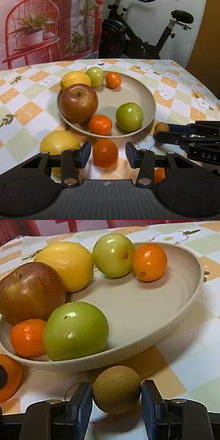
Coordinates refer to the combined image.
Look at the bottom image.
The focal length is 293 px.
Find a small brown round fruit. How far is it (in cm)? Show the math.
Position in the image: (117, 389)
Edges: (112, 415), (120, 365)
Apparent span = √((120 − 112)² + (415 − 365)²) = 51 px
Actual span ≈ 2.7 cm
Depth = focal length × actual span / apparent span = 293 × 2.7 / 51 = 15.5 cm
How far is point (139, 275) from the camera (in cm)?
28.3
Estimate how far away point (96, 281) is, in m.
0.327
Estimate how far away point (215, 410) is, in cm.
15.5
